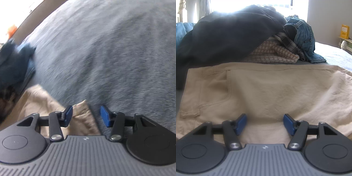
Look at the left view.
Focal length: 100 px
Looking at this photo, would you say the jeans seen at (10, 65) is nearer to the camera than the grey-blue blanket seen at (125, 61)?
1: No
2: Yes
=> 1: No
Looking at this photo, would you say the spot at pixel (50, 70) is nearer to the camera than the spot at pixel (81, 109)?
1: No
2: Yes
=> 1: No
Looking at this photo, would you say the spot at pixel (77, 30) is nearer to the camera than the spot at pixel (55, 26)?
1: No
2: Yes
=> 2: Yes
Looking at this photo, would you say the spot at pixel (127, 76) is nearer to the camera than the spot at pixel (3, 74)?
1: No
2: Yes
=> 2: Yes
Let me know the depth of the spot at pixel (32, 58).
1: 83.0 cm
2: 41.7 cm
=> 2: 41.7 cm
